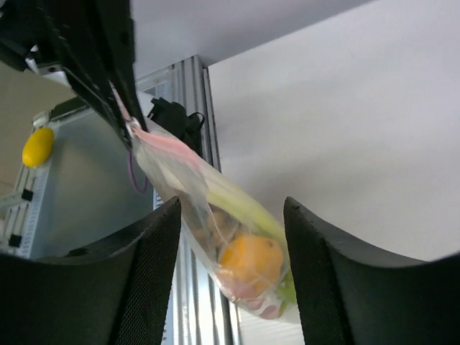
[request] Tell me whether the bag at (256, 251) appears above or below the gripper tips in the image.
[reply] Below.
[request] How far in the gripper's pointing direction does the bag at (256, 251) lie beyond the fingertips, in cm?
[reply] ~4.6 centimeters.
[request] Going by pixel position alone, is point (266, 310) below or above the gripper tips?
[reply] Below.
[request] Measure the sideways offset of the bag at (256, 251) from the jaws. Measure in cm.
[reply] Right 2.6 centimeters.
